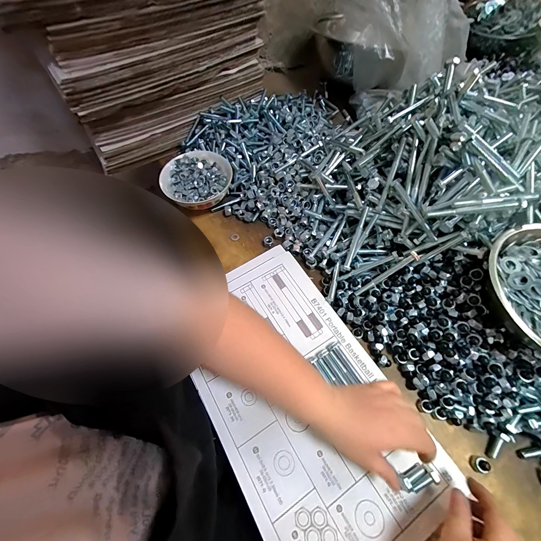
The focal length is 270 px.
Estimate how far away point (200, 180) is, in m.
0.489
